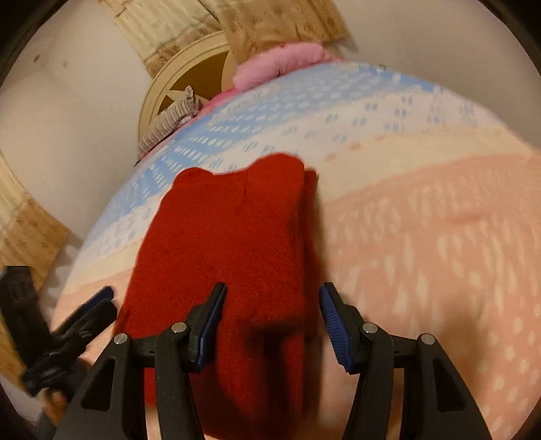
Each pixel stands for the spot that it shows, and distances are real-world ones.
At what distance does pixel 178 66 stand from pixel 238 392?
184.9cm

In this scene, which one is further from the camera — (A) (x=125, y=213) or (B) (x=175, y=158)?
(B) (x=175, y=158)

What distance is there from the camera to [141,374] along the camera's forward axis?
56 mm

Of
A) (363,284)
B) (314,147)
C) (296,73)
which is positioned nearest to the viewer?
(363,284)

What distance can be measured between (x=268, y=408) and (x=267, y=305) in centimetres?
5.8

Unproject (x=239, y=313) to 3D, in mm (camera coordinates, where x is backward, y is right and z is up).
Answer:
(-101, -17, -41)

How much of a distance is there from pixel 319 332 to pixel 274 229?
7.3cm

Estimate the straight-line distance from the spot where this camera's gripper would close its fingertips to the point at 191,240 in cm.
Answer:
9.2

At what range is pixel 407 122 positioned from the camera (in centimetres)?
20.7

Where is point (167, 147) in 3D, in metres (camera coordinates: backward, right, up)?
(-0.870, -0.518, 0.422)

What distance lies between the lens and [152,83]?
1.16 metres

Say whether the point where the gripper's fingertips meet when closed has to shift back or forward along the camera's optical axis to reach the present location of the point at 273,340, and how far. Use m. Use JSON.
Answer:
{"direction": "back", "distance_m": 0.028}

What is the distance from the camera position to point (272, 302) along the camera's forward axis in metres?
0.11

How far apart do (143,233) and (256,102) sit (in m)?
0.55

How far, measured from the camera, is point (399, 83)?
30.5cm

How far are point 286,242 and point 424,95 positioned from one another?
39.0cm

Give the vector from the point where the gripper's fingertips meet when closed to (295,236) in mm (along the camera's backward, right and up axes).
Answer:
(-9, 14, 35)

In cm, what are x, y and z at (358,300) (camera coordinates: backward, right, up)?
(-12.2, 5.6, -4.3)

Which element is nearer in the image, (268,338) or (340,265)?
(268,338)

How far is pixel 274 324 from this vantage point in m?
0.10

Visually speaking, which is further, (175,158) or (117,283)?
(175,158)

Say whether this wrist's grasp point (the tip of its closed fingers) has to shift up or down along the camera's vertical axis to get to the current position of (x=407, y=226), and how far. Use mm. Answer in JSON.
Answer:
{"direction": "up", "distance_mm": 42}

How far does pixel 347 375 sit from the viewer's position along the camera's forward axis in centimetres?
9.1

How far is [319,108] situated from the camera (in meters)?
0.34

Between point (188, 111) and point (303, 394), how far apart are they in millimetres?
1557

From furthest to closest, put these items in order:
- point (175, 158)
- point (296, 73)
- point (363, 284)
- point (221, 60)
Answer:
point (221, 60) → point (296, 73) → point (175, 158) → point (363, 284)

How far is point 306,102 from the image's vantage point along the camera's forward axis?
0.39 meters
